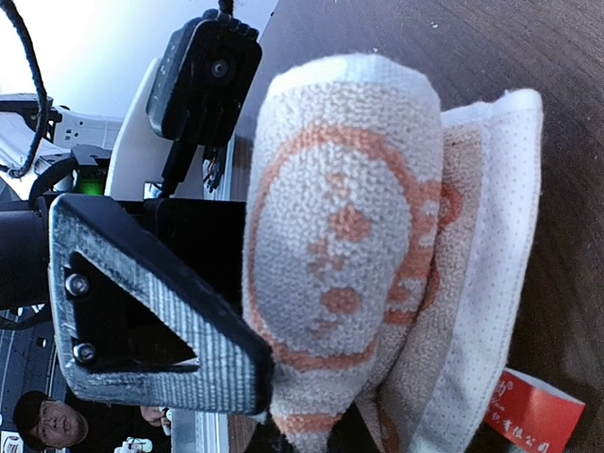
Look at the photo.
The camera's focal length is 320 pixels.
What's the camera-distance offset of the point at x=463, y=99 beyond the point at x=292, y=252? Reply in plain English.
My estimate is 28 mm.
Which sits further from the lens, the point at x=478, y=83 or the point at x=492, y=287? Reply in plain English.
The farther one is the point at x=478, y=83.
Compute the norm of the vector from the point at x=292, y=252 to the point at x=395, y=183. Reply in plain English.
That's roughly 25 mm.
Distance, the point at x=379, y=125 to the point at x=478, y=83? Reply in plain English.
Best guess: 57 mm.
Depth of the point at x=366, y=362 from the viewer? Reply in plain English.
Around 66 mm.
How far away does the point at x=395, y=183 sit from the point where this was shot? Reply in plain English.
That's 63 mm.
In this picture, how far from the camera is the point at x=379, y=125? Reply in plain English.
Roughly 61 mm from the viewpoint.
